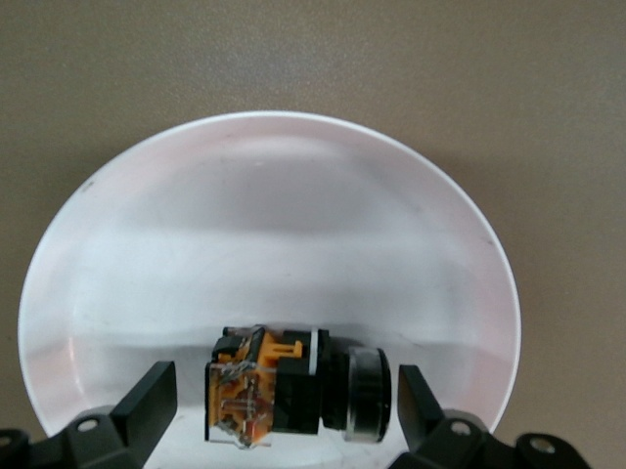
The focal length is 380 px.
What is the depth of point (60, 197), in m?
0.139
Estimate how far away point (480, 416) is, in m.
0.157
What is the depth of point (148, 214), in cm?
13.8
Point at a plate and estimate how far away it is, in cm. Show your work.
Location: (246, 219)
Endpoints: (23, 290), (514, 290)
Apparent size = 514 - 23 = 491 px
Real size ~ 17.3 cm
Distance from the camera = focal length * real size / apparent size = 380 * 17.3 / 491 = 13.4 cm
